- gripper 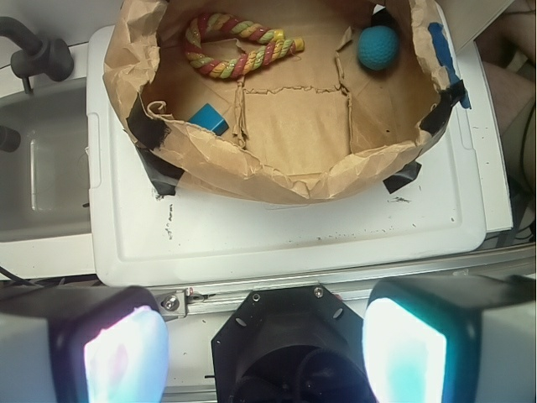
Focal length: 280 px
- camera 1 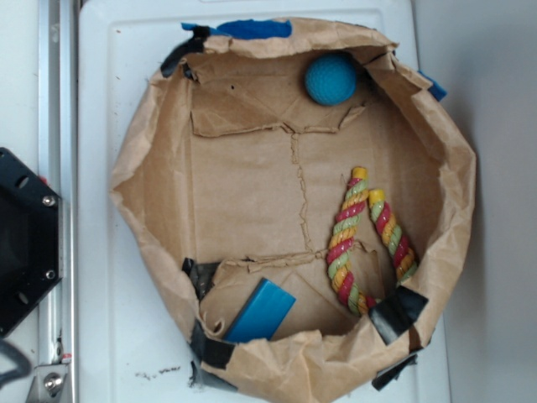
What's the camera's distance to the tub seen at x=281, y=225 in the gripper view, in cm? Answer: 28.3
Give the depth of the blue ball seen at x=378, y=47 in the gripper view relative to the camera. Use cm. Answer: 25.8
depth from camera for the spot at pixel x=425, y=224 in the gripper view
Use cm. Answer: 27.7
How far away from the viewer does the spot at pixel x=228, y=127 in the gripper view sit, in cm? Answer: 28.3
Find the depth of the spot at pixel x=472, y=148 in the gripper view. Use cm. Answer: 28.3
